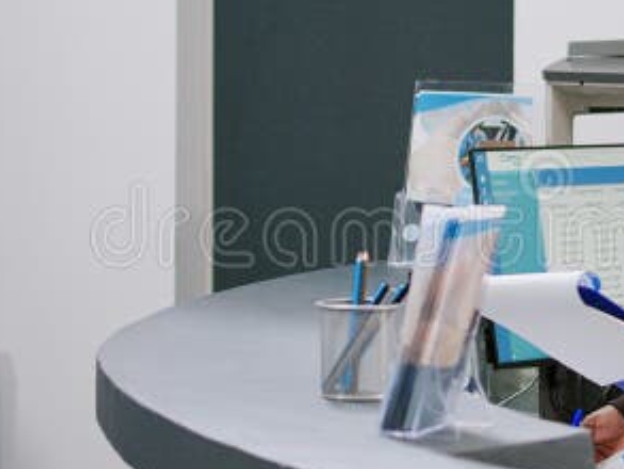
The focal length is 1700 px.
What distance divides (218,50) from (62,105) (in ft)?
1.31

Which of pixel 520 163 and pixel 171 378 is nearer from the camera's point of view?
pixel 171 378

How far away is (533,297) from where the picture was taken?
5.15 ft

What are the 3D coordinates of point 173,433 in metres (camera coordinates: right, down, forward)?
(-0.13, 0.19, 1.64)

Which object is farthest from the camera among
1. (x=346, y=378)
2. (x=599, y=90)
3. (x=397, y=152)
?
(x=397, y=152)

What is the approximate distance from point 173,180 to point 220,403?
2.34 metres

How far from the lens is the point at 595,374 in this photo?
1.67m

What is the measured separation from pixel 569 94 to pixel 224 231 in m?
1.47

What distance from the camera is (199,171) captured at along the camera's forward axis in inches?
163

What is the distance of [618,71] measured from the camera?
105 inches

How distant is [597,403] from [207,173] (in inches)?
72.9

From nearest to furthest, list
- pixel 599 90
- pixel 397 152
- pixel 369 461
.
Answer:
pixel 369 461 < pixel 599 90 < pixel 397 152

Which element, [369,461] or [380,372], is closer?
[369,461]

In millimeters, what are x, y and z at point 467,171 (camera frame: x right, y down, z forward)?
(219, -89, 2385)

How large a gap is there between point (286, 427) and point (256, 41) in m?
2.57

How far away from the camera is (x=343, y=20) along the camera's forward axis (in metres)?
3.99

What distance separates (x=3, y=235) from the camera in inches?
167

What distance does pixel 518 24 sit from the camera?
355 cm

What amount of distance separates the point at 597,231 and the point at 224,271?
5.93 feet

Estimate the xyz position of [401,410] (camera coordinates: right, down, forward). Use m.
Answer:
(0.08, 0.16, 1.56)

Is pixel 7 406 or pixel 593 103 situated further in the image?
pixel 7 406

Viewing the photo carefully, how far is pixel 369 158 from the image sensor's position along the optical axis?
4.00 m

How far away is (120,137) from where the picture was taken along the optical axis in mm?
4070
